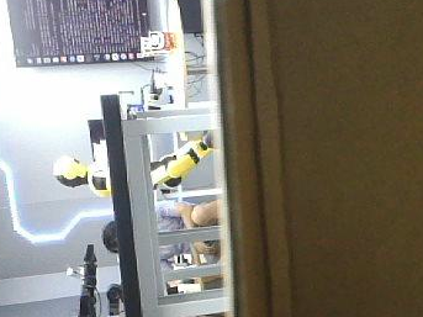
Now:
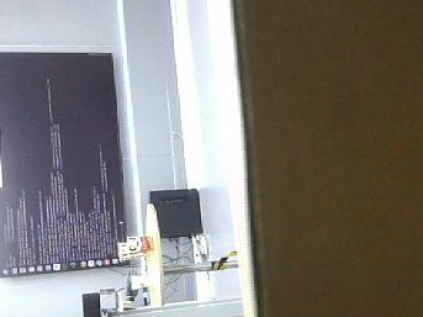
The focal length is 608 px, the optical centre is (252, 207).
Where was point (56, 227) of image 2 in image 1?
[77, 16]
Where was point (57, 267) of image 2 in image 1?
[81, 58]
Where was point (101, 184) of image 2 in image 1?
out of view
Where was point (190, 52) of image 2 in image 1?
out of view
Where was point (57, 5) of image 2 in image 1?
out of view
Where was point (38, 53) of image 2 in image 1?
out of view
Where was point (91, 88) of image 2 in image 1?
out of view
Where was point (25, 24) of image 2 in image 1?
out of view
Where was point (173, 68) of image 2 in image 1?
out of view
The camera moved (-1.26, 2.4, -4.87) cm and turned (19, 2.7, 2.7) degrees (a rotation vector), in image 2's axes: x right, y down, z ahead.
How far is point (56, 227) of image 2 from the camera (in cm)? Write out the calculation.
Match in image 1: (77, 16)
Lens distortion: small
With the camera's turn undone = (77, 16) rotated by (-19, -2.7, -2.7) degrees = (50, 231)
Shift in x = 50 - 56 = -6 px, too small to triangulate
Depth: about 327.9 cm
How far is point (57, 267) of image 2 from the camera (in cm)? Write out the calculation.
Match in image 1: (81, 58)
Lens distortion: small
With the camera's turn undone = (81, 58) rotated by (-19, -2.7, -2.7) degrees = (52, 271)
Shift in x = 52 - 57 = -5 px, too small to triangulate
Depth: about 326.7 cm
